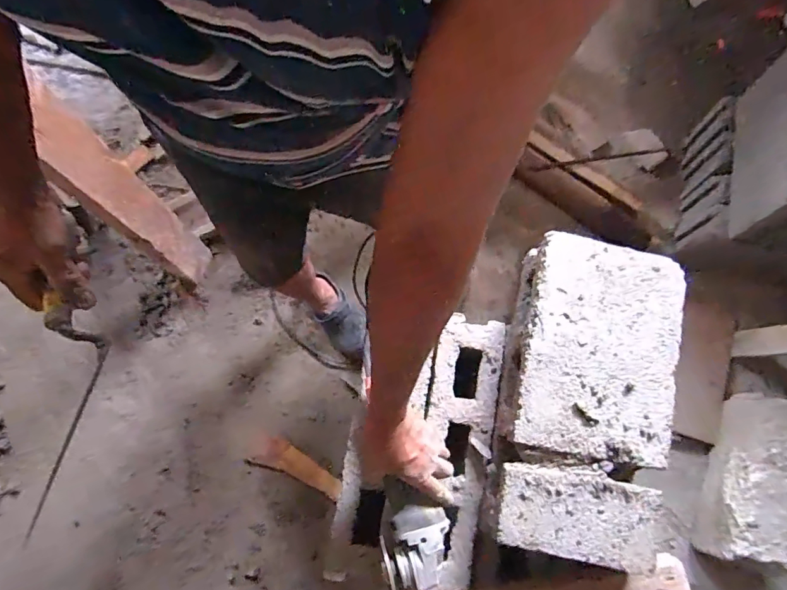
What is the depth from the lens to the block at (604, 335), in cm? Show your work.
Opposite edges: (604, 242), (580, 462)
Real size across the line of sight ~ 29.4 cm
Size in the image = sqrt((604 - 580)**2 + (462 - 242)**2) = 221 px
Focal length ~ 460 px
Depth = focal length * real size / size in the image = 460 * 29.4 / 221 = 61.2 cm
